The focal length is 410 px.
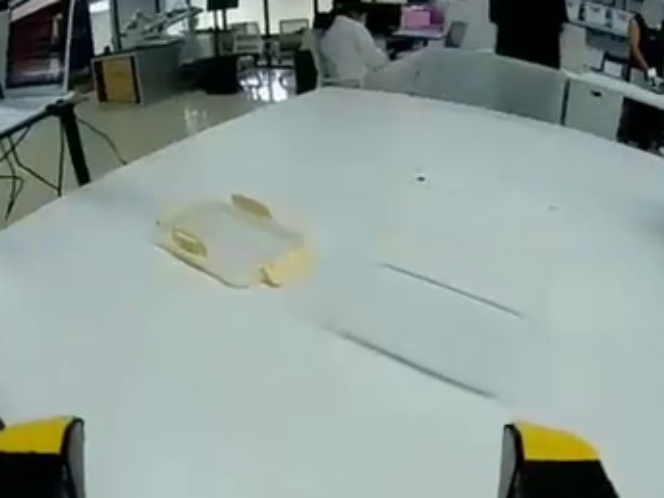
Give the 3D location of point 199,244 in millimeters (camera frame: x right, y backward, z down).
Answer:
(-137, -408, -4)

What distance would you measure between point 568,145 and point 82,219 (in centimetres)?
99.6

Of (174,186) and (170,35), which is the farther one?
(170,35)

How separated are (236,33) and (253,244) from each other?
18.683ft

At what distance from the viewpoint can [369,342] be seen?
1.094 ft

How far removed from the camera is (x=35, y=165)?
2.910 metres

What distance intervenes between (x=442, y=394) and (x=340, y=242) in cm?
22.6

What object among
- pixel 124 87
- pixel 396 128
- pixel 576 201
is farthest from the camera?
pixel 124 87

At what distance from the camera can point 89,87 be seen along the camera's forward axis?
5.224 m

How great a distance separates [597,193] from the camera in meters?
0.599

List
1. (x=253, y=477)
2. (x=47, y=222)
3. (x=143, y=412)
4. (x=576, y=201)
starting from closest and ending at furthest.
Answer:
(x=253, y=477) → (x=143, y=412) → (x=47, y=222) → (x=576, y=201)

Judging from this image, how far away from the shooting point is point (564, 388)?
11.06 inches

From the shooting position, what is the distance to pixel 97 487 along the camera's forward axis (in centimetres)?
20.3

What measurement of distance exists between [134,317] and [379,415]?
0.239 metres

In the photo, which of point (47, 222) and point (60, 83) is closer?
point (47, 222)

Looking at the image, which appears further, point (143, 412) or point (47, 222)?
point (47, 222)

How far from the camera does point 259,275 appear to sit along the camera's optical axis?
40.3 cm

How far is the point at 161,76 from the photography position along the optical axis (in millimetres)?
4604

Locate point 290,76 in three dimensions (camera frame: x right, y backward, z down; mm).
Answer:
(-521, -5061, -2305)

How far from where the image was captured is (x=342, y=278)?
1.332 ft

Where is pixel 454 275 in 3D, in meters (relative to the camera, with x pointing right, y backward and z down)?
(0.128, -0.411, 0.028)

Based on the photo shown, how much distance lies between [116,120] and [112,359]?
457.2 cm

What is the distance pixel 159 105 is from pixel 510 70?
4.517m
